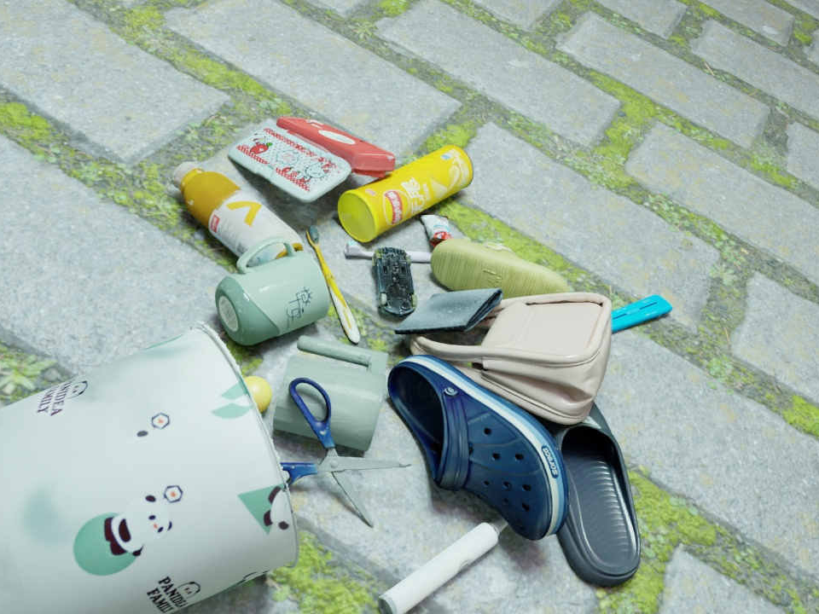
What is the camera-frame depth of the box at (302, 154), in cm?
105.5
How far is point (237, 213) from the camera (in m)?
0.929
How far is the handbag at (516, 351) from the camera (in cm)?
92.0
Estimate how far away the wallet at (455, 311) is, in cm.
94.5
